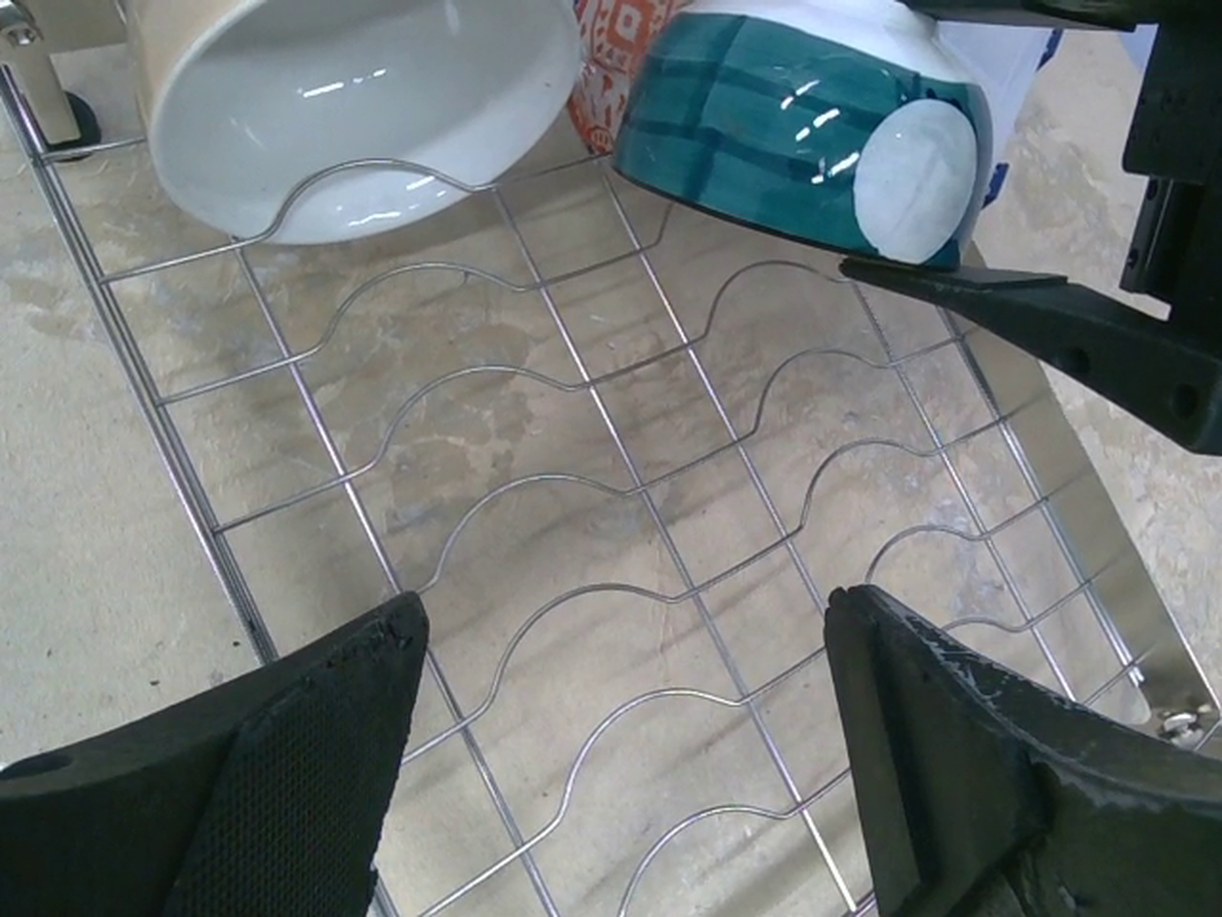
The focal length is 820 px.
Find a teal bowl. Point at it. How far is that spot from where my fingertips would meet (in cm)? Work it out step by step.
Where the fingertips would meet: pixel (641, 605), depth: about 14.8 cm
Teal bowl: pixel (816, 134), depth: about 20.5 cm
Forward = object depth - fingertip depth = 20.5 - 14.8 = 5.7 cm
Right of the fingertips: about 4.1 cm
Down from the fingertips: about -10.8 cm
Total distance = sqrt(forward^2 + right^2 + down^2) = sqrt(5.7^2 + 4.1^2 + (-10.8)^2) = 12.9 cm
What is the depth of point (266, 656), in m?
0.252
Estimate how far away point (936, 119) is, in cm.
20.9
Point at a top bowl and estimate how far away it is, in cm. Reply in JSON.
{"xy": [293, 86], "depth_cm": 23.0}
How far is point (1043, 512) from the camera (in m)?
0.402
